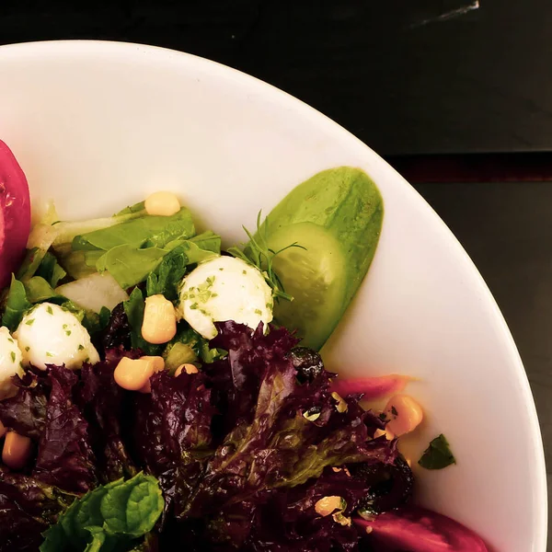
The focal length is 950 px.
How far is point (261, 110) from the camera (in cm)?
25.3
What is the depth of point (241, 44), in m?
0.333
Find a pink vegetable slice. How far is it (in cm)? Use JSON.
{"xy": [420, 532], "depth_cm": 24.9}
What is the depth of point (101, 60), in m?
0.251
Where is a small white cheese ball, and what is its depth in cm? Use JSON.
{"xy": [224, 295], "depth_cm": 25.3}
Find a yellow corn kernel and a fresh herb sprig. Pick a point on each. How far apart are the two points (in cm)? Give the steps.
Yellow corn kernel: pixel (158, 320), depth ≈ 25.5 cm
Fresh herb sprig: pixel (263, 258), depth ≈ 26.8 cm
Difference in the image plane ≈ 3.3 cm
Depth difference = 26.8 - 25.5 = 1.3 cm
Total distance = √(difference in the image plane² + depth difference²) = √(3.3² + 1.3²) = 3.5 cm
